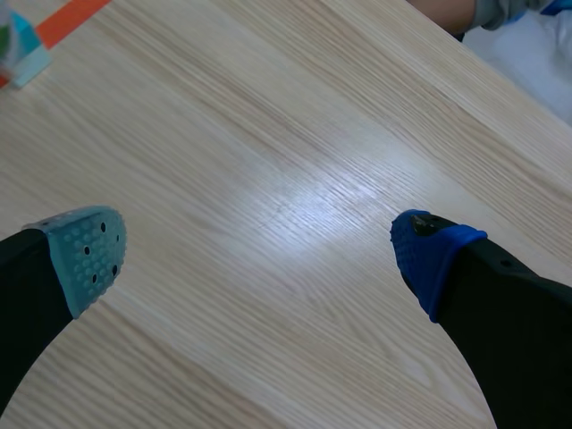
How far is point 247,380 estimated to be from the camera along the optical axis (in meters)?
0.244

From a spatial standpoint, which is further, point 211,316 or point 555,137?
point 555,137

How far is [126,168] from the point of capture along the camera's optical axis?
25.8 cm

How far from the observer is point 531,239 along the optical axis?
0.334 meters

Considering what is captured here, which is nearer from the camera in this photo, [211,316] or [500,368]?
[500,368]

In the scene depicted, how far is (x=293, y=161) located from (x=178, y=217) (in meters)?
0.103

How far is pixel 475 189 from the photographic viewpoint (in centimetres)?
33.2

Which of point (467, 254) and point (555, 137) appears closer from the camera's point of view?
point (467, 254)

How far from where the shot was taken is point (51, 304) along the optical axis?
86 mm

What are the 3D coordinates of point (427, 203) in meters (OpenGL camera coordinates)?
(0.123, 0.008, -0.315)

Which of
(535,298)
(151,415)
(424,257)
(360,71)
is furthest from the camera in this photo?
(360,71)

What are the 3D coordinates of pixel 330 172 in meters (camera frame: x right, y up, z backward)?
(0.033, 0.034, -0.299)

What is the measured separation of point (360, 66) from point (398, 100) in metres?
0.049

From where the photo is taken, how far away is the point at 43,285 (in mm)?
83

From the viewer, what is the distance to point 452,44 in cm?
37.1

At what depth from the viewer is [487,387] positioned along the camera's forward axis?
0.262ft

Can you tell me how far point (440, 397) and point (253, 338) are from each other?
158 mm

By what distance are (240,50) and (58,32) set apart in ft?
0.468

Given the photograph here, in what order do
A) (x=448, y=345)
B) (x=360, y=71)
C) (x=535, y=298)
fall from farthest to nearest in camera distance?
(x=360, y=71), (x=448, y=345), (x=535, y=298)

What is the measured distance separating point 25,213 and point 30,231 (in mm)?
191

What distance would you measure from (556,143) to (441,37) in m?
0.169

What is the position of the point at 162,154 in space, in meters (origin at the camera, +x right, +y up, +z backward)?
(-0.099, 0.045, -0.267)

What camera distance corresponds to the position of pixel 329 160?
0.989 feet
